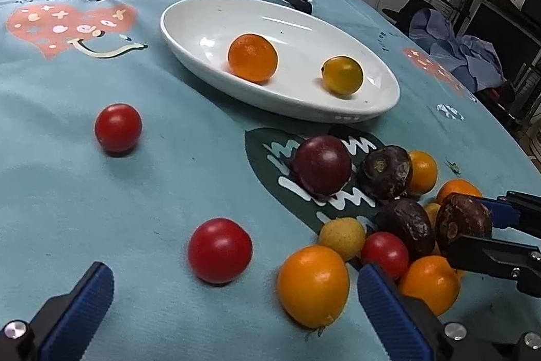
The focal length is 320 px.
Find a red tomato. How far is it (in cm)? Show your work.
Position in the image: (218, 252)
Opposite edges: (195, 274), (241, 228)
Apparent size = √((241 - 195)² + (274 - 228)²) = 65 px
Real size ≈ 3.0 cm
Distance from the camera = focal length × real size / apparent size = 320 × 3.0 / 65 = 14.8 cm
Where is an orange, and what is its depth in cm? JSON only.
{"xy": [313, 280], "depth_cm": 13.2}
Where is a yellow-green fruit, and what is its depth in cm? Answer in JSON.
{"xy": [344, 235], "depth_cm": 16.4}
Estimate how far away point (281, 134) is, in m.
0.24
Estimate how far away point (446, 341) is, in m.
0.06
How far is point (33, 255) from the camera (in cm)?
13.3
